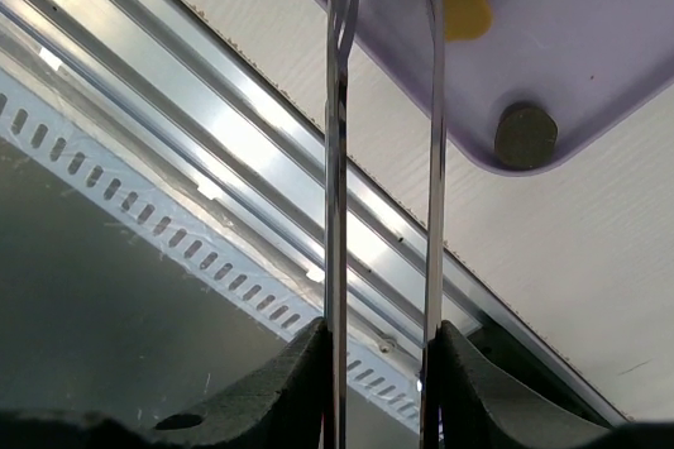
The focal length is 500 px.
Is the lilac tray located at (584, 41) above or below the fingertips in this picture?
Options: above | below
above
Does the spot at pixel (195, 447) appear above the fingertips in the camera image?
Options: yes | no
no
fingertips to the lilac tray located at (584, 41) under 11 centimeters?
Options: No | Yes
No
